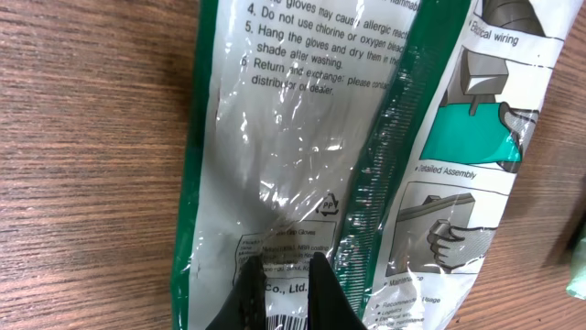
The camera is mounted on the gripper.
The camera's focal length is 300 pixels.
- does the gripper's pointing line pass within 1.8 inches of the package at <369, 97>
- no
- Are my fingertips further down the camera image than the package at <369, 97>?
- Yes.
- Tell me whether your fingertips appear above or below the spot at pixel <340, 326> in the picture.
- In the picture, the fingertips are above the spot at pixel <340, 326>.
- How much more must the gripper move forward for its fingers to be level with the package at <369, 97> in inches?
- Still 0.7 inches.
